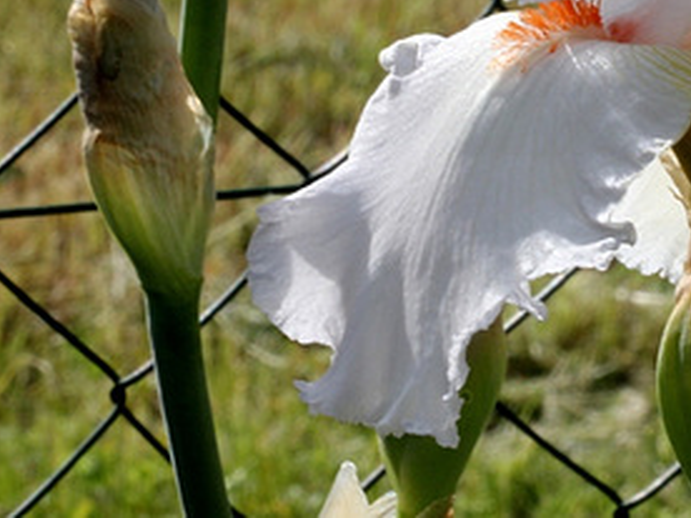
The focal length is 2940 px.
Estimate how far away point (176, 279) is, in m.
0.376
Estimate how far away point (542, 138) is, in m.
0.385
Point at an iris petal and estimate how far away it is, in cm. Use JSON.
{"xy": [464, 206], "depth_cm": 37.9}
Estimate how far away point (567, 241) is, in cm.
37.5
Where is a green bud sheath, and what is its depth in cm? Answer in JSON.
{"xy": [138, 108], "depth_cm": 36.9}
